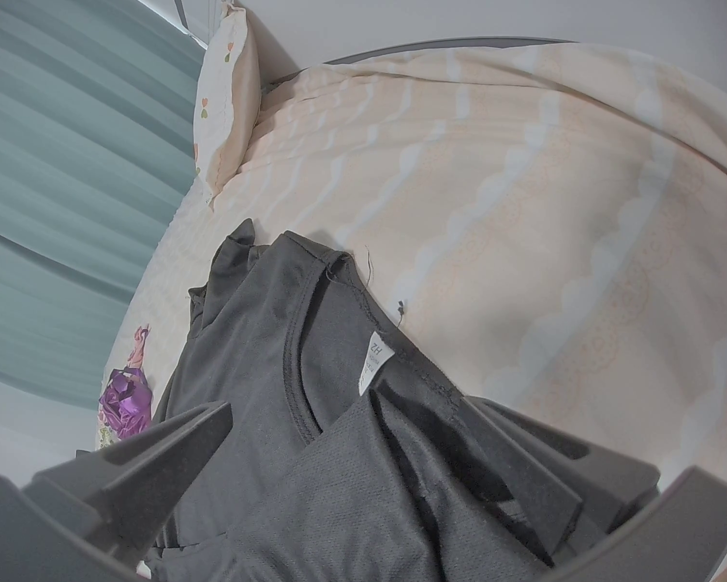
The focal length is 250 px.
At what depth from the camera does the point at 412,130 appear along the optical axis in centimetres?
19.6

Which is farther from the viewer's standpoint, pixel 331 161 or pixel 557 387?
pixel 331 161

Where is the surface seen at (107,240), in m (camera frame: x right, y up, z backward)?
(-1.524, 0.289, -1.031)

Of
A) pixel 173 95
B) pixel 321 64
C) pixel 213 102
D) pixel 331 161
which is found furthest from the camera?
pixel 173 95

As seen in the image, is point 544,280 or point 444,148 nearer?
point 544,280

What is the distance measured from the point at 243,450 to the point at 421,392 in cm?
16.0

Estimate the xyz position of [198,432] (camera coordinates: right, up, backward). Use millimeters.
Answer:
(-52, -46, -64)

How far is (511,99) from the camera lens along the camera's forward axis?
13.7 cm

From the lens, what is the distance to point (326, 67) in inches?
12.81

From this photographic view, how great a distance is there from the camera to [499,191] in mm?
135

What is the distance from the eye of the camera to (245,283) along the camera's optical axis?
0.719 ft

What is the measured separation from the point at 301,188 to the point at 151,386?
1.558 feet

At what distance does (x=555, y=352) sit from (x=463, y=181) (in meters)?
0.116

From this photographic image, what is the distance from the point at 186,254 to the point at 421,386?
0.571m

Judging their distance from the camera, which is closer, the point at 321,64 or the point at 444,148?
the point at 444,148

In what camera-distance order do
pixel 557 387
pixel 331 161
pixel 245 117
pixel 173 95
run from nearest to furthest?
pixel 557 387 → pixel 331 161 → pixel 245 117 → pixel 173 95

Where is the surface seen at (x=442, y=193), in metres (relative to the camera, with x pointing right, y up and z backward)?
(0.054, 0.065, -0.159)

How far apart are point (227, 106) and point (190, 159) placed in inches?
43.07

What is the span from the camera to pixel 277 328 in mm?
192

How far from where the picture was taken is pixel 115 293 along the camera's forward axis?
3.964ft

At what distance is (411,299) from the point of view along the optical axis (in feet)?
0.478

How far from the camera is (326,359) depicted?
16.2 cm

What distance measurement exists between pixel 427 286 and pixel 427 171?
0.091 meters
